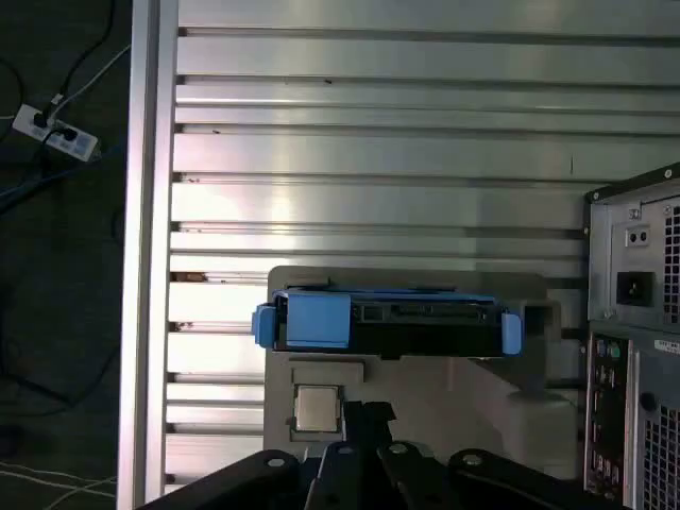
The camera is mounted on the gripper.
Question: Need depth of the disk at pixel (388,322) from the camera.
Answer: That's 7.1 in.

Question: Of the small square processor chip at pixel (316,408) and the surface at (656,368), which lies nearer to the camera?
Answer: Going with the surface at (656,368).

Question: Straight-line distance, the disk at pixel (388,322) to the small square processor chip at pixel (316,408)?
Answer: Straight line: 6.4 in.

